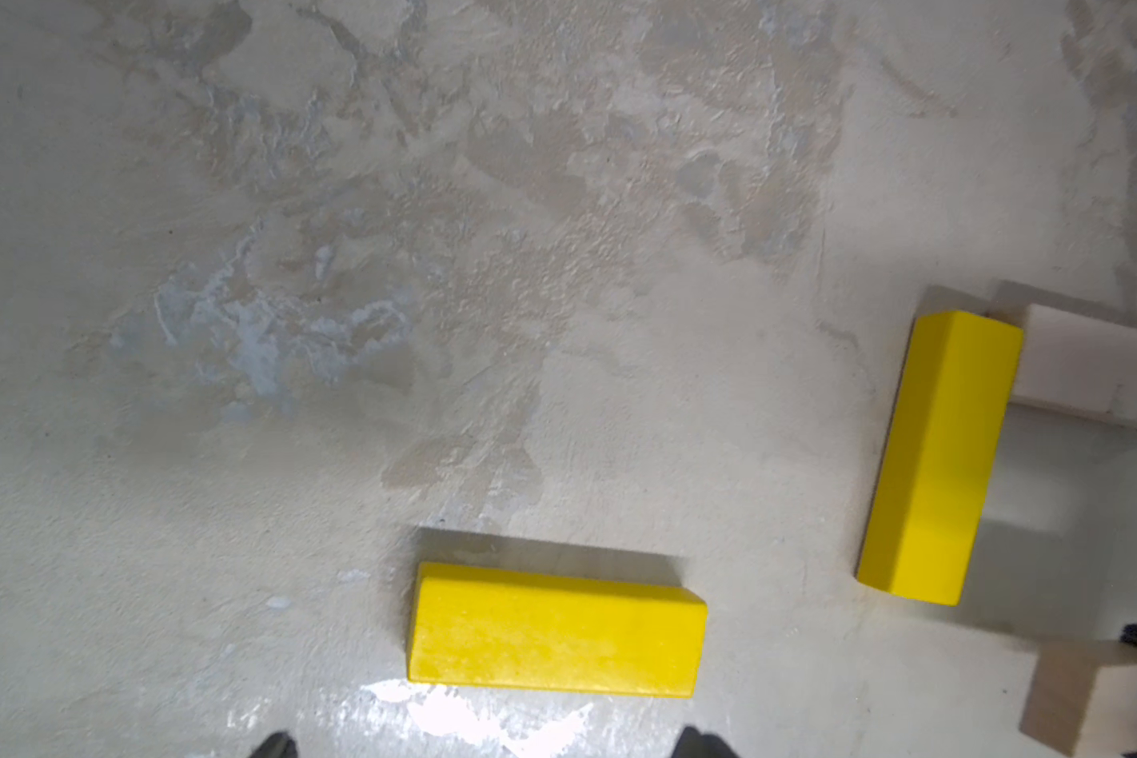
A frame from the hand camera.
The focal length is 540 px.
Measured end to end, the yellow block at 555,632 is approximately 91 millimeters.
